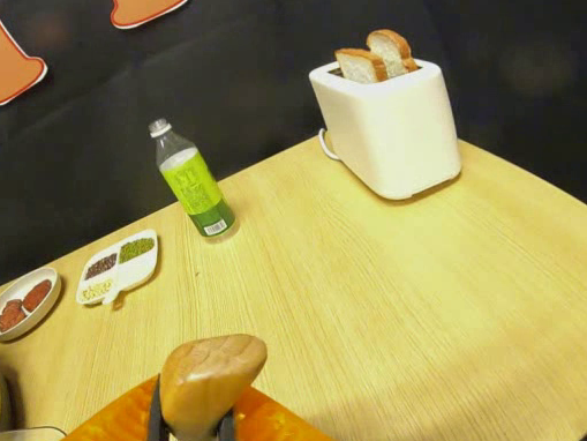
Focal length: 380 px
<question>What distance is the wooden spoon at (208, 374) from the camera at? (in inches)</question>
<answer>3.8 in.</answer>
<question>What distance is pixel (102, 127) from the camera at? (in inches)</question>
<answer>24.3 in.</answer>
<question>What distance is the small plate at (22, 304) from the camera at? (in inches)</question>
<answer>21.2 in.</answer>
<question>What distance is the white toaster at (389, 121) from the camera at? (in inches)</question>
<answer>14.4 in.</answer>
<question>What distance is the white divided dish at (121, 266) from the camera at? (in inches)</question>
<answer>21.6 in.</answer>
<question>What distance is the green bottle at (193, 191) from the camera at? (in inches)</question>
<answer>18.6 in.</answer>
<question>Need to know the nearer one: pixel (185, 391) or pixel (5, 103).</question>
<answer>Pixel (185, 391).</answer>
<question>I want to know how far the small plate at (22, 304) is from pixel (102, 127). (in inches)</question>
<answer>16.8 in.</answer>
